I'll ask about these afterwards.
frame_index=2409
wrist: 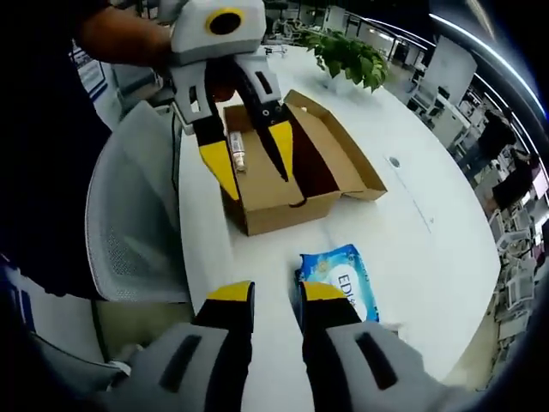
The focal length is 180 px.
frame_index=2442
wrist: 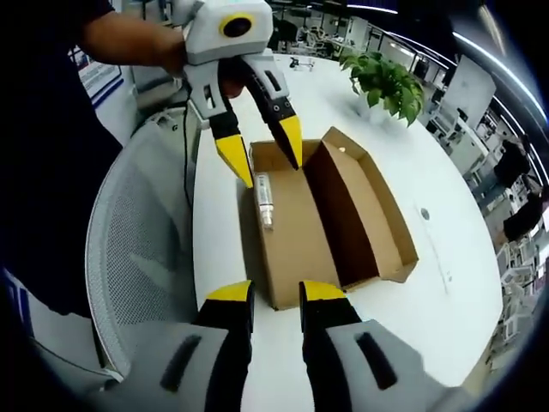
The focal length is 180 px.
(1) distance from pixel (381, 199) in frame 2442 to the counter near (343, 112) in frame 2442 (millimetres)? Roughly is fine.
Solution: Measured in 3D, the distance from pixel (381, 199) in frame 2442 to the counter near (343, 112) in frame 2442 is 449mm.
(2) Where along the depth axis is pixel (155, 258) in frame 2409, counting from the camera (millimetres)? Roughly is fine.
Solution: In camera coordinates, pixel (155, 258) in frame 2409 has a depth of 241mm.
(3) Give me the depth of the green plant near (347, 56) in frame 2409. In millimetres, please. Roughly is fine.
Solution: The distance between the camera and the green plant near (347, 56) in frame 2409 comes out to 484mm.
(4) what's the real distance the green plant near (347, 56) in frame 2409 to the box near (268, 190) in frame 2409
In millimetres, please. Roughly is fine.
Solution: The real-world distance between the green plant near (347, 56) in frame 2409 and the box near (268, 190) in frame 2409 is approximately 629mm.
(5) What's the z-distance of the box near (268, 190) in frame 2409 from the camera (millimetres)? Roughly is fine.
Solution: The depth of the box near (268, 190) in frame 2409 is 367mm.
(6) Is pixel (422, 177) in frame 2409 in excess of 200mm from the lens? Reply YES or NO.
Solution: YES
